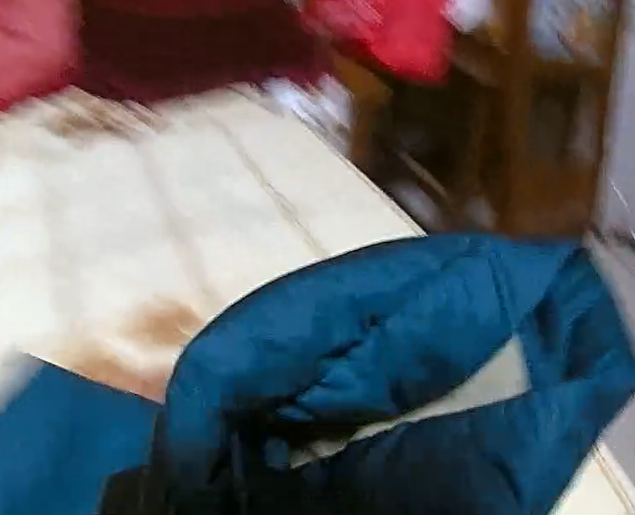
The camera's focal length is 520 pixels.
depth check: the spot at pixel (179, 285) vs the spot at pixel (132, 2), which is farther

The spot at pixel (132, 2).

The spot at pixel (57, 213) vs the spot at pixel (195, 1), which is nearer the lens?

The spot at pixel (57, 213).

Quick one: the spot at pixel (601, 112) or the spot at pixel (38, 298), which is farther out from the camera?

The spot at pixel (601, 112).

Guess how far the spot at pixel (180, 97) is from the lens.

~75.9 centimetres.

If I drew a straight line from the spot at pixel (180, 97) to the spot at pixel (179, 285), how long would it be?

~45.5 centimetres.

